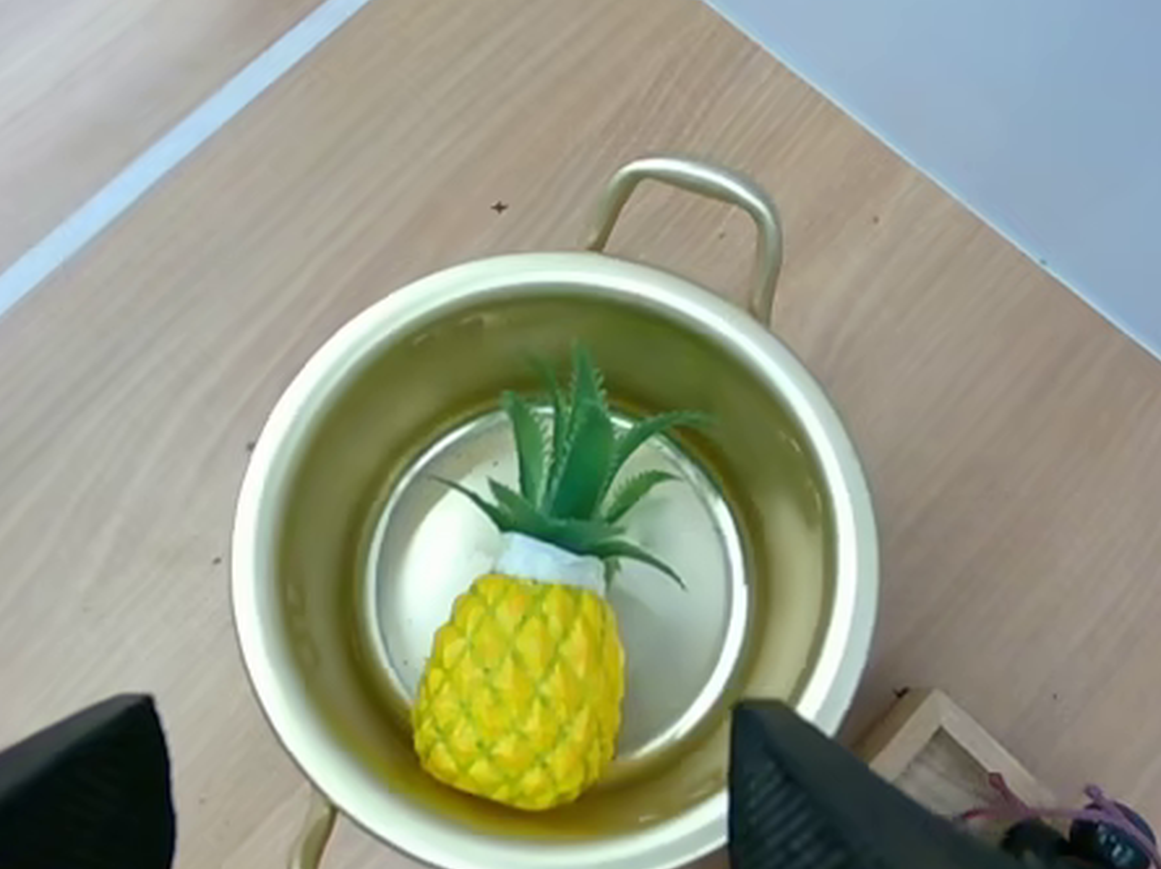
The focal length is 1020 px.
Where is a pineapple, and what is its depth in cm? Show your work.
Location: (523, 679)
Endpoints: (516, 805), (592, 363)
Size in the image = √((592 − 516)² + (805 − 363)²) = 448 px
Actual size ≈ 12.0 cm
Distance = focal length × actual size ÷ size in the image = 1020 × 12.0 ÷ 448 = 27.3 cm
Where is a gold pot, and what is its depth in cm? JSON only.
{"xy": [356, 551], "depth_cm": 31.5}
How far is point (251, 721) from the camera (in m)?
0.318
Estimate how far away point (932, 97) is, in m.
0.339
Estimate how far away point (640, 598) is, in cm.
32.1
